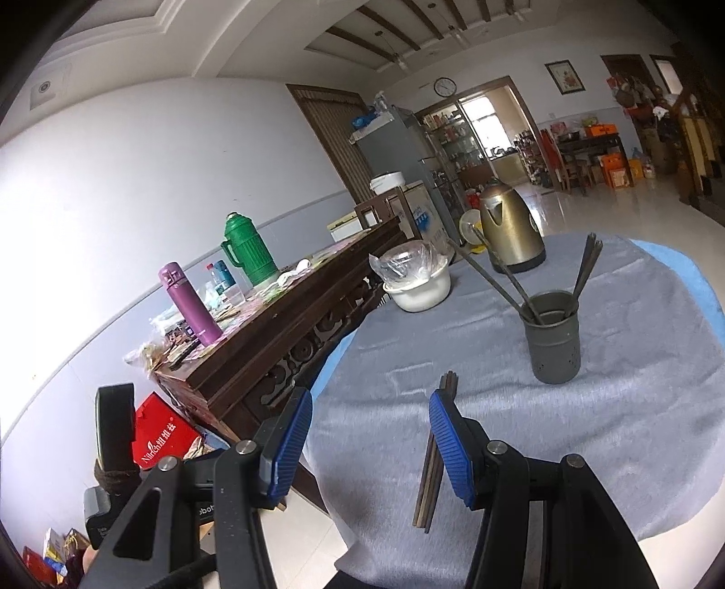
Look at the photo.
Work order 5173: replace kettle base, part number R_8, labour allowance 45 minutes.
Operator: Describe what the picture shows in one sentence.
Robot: A robot gripper with blue pads reaches toward a table covered in grey cloth, holding chopsticks, a cup, a kettle and a white bowl, in a home with a carved wooden cabinet along the wall.
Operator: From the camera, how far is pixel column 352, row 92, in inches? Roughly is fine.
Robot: 121 inches.
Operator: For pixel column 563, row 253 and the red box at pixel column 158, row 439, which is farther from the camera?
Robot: The red box at pixel column 158, row 439.
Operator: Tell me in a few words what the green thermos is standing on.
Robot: The dark carved wooden furniture
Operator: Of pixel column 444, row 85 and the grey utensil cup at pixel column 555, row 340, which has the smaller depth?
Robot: The grey utensil cup at pixel column 555, row 340.
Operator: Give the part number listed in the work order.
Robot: The part number listed is R_8.
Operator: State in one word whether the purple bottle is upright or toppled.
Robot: Upright
